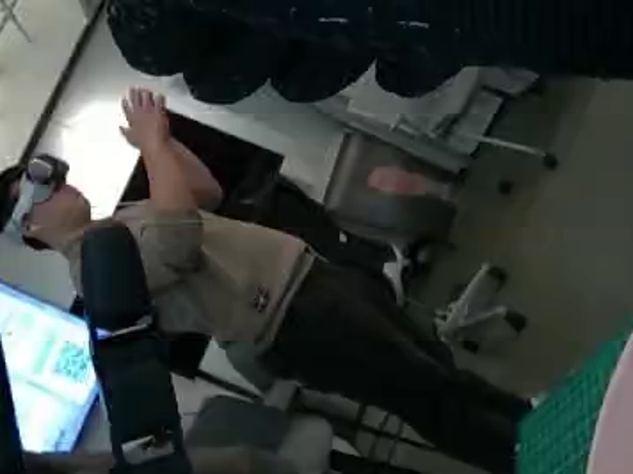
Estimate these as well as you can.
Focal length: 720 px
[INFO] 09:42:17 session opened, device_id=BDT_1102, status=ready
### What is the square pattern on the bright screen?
It looks like a QR code.

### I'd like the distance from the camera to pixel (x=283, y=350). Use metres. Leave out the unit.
1.30

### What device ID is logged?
The logged device ID is BDT_1102.

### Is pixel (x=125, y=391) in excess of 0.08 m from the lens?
Yes

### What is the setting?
An indoor office or lab

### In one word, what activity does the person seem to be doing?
VR

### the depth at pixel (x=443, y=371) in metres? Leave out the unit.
1.35

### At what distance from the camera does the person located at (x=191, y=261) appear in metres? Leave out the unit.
1.24

